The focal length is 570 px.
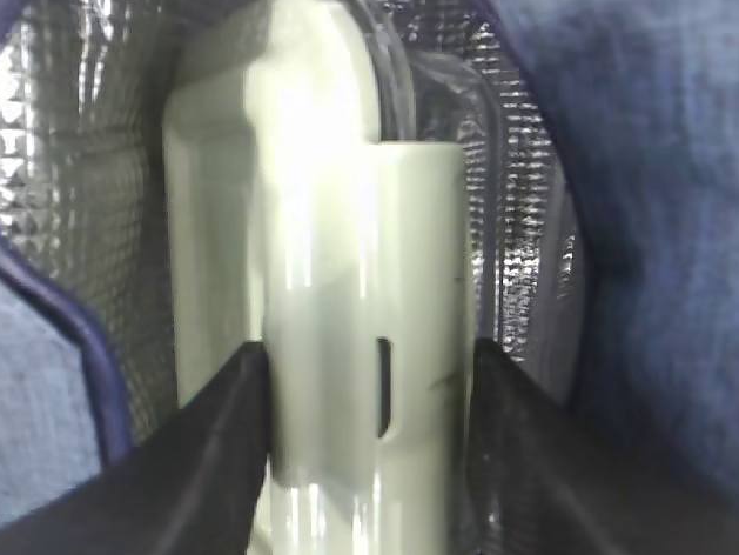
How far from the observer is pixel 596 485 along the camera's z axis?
71 millimetres

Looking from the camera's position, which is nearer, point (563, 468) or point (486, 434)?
point (563, 468)

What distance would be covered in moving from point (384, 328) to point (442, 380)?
14mm

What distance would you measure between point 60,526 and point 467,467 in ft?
0.23

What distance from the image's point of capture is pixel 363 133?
9.4cm

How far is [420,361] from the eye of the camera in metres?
0.10

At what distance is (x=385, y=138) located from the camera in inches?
3.84

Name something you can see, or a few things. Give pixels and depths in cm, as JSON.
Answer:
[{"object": "lunch box", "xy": [344, 291], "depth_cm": 9.7}]

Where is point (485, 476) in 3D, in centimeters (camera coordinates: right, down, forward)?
(2.0, 3.5, 10.3)

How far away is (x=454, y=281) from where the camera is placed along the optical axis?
99mm

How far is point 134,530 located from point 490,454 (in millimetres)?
58

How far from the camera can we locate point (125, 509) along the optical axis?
0.220 ft

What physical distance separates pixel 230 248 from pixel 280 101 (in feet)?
0.12

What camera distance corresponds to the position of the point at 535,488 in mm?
74

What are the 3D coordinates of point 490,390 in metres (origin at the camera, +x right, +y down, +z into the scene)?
(0.020, 0.019, 0.098)

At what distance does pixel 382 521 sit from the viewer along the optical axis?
103 mm

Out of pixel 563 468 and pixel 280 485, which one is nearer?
pixel 563 468
